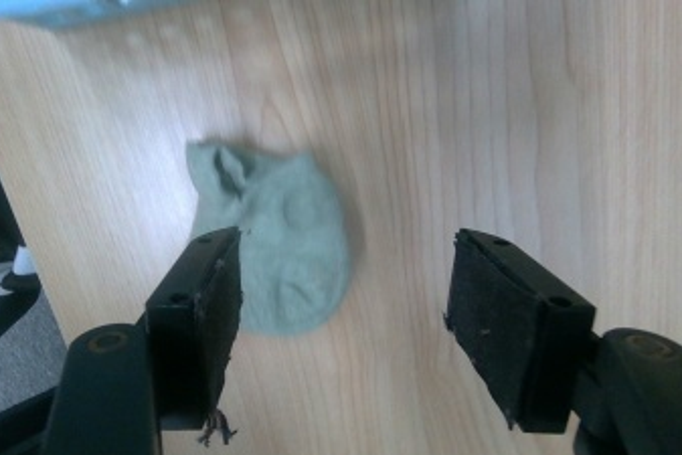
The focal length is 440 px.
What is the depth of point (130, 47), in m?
0.182
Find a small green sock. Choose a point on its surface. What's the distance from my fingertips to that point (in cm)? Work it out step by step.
Where the fingertips would meet: at (337, 267), depth ≈ 11.2 cm
Small green sock: at (280, 235), depth ≈ 18.4 cm
Forward = object depth - fingertip depth = 18.4 - 11.2 = 7.2 cm
Right of the fingertips ≈ -1.8 cm
Down from the fingertips ≈ -0.9 cm
Total distance = √(forward² + right² + down²) = √(7.2² + (-1.8)² + (-0.9)²) = 7.5 cm
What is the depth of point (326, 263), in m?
0.186
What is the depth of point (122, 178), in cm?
19.7
